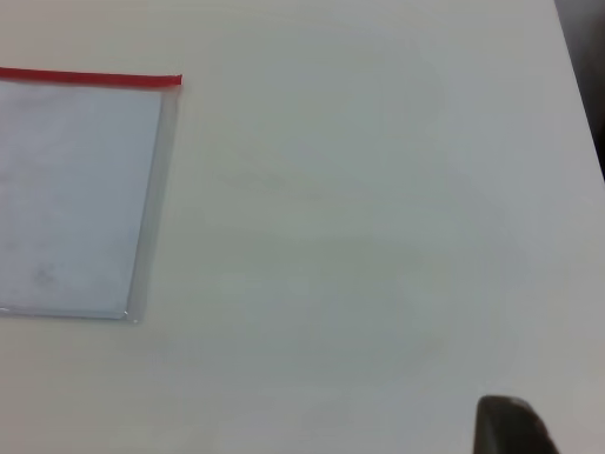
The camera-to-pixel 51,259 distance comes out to 527 millimeters.
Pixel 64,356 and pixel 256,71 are 305 millimeters apart.
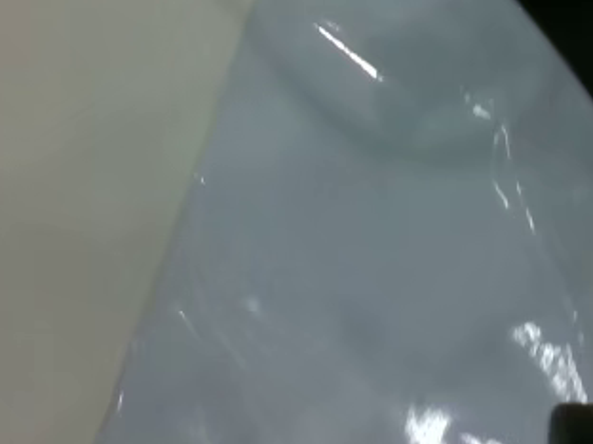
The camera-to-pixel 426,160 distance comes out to 281 millimeters.
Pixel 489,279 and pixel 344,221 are 40 millimeters apart.
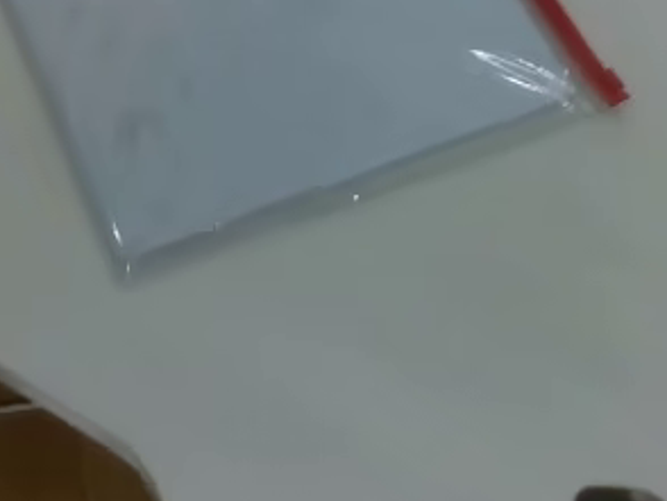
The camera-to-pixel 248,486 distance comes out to 518 millimeters.
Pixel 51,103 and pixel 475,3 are 197 millimeters apart.
